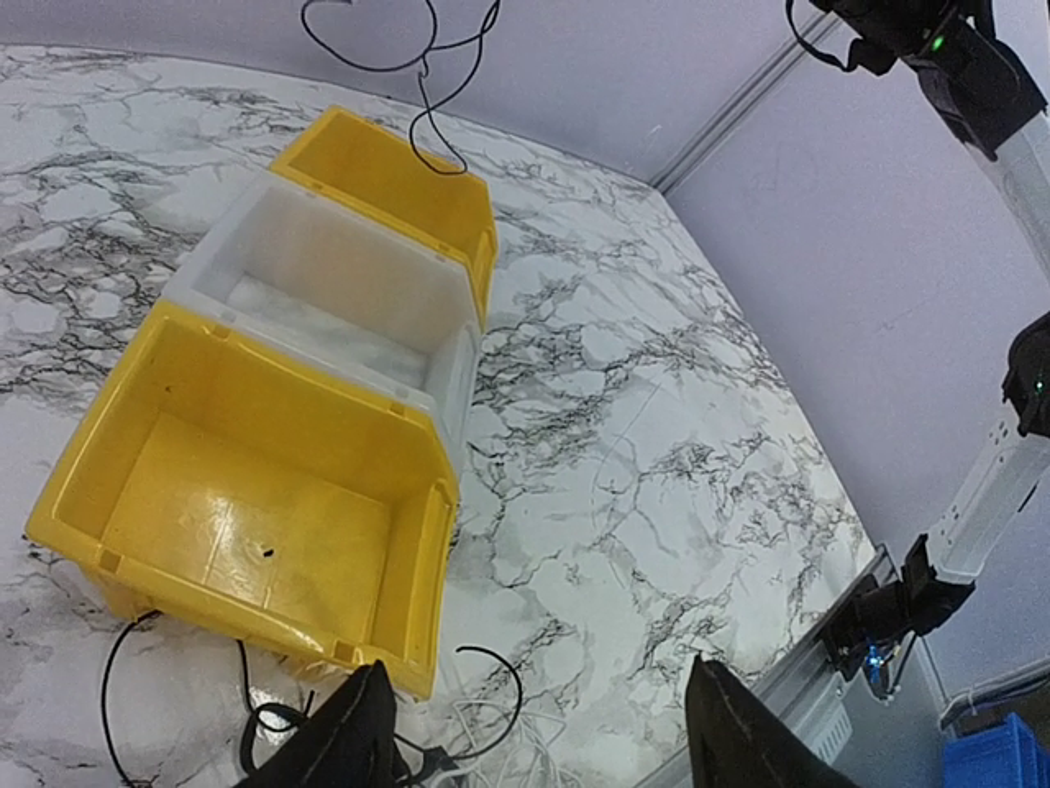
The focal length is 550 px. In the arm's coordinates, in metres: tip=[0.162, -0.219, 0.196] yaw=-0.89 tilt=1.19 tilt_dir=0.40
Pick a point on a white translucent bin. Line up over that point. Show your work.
White translucent bin: pixel (292, 270)
Where the gripper would land: (312, 728)
Error right in the image ≈ -0.076 m
Error up in the image ≈ 0.256 m
Image right, in the arm's axes = (cos(yaw), sin(yaw)) = (cos(-0.89), sin(-0.89)) = (0.629, -0.777)
Image up, in the arm's axes = (-sin(yaw), cos(yaw)) = (0.777, 0.629)
Move = error right · image right + error up · image up = -0.076 · (0.629, -0.777) + 0.256 · (0.777, 0.629) = (0.151, 0.220) m
Goal = tip + move = (0.162, -0.219) + (0.151, 0.220) = (0.313, 0.001) m
Distance to move = √(0.151² + 0.220²) = 0.267 m
Already lined up (within 0.02 m)? 0.267 ≥ 0.02, so no
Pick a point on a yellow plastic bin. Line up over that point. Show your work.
Yellow plastic bin: pixel (238, 491)
Where the gripper would land: (312, 728)
Error right in the image ≈ -0.060 m
Error up in the image ≈ 0.109 m
Image right, in the arm's axes = (cos(yaw), sin(yaw)) = (cos(-0.89), sin(-0.89)) = (0.629, -0.777)
Image up, in the arm's axes = (-sin(yaw), cos(yaw)) = (0.777, 0.629)
Move = error right · image right + error up · image up = -0.060 · (0.629, -0.777) + 0.109 · (0.777, 0.629) = (0.047, 0.115) m
Goal = tip + move = (0.162, -0.219) + (0.047, 0.115) = (0.209, -0.104) m
Distance to move = √(0.047² + 0.115²) = 0.124 m
Already lined up (within 0.02 m)? 0.124 ≥ 0.02, so no
